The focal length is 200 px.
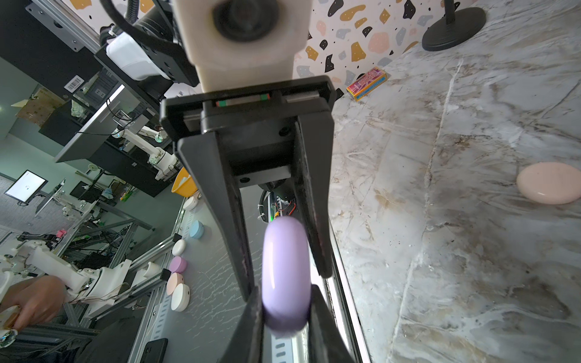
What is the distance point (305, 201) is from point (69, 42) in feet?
2.880

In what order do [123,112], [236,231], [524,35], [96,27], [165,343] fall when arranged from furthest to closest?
[123,112] → [96,27] → [165,343] → [524,35] → [236,231]

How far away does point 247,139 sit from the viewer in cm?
11.9

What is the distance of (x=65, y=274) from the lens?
64.5 centimetres

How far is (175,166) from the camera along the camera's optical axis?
3.869ft

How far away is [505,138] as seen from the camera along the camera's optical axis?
293 mm

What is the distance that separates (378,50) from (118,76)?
0.646 meters

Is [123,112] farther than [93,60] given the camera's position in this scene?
Yes

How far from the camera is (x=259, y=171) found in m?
0.145

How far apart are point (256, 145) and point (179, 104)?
46mm

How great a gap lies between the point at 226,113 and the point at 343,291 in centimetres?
30.2

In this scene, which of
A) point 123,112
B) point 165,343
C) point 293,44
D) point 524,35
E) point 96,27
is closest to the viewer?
point 293,44

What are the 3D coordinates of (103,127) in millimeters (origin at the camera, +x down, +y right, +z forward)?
(-174, -658, 733)

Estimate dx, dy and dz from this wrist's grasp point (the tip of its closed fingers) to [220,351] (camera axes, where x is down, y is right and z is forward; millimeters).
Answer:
(243, -119, 276)

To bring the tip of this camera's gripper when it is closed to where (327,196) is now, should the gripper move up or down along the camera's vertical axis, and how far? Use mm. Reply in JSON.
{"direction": "up", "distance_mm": 42}

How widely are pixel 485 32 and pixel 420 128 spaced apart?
0.819ft

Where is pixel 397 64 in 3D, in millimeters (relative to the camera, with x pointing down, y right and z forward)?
(-280, 291, 531)

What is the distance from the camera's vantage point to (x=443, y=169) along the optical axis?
12.62 inches

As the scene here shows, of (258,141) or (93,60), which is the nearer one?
(258,141)

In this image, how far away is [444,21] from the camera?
479 millimetres

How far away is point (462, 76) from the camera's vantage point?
395 mm

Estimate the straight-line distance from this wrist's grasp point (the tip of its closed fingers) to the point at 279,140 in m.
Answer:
0.080

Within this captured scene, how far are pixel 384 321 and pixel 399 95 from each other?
430 millimetres

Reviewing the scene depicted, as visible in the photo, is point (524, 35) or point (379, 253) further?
point (524, 35)

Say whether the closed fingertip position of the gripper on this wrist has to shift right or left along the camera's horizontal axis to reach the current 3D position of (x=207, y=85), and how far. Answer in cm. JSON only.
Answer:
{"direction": "left", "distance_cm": 4.2}

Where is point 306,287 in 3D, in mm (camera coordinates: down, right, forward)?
(40, 8, 80)

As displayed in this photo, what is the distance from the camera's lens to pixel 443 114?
1.221 feet
